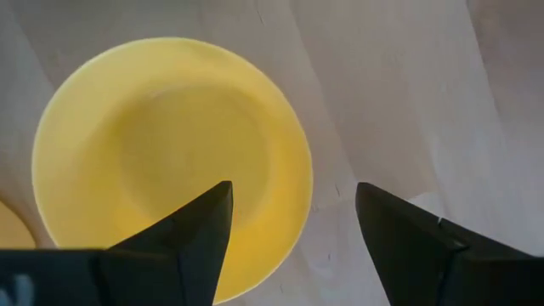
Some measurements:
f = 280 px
lateral offset of the yellow bowl at (168, 120) from the gripper fingers in millimeters?
64 millimetres left.
In gripper-forward terms, how far away is the yellow bowl at (168, 120) from the tips in millimeters?
45 millimetres ahead.
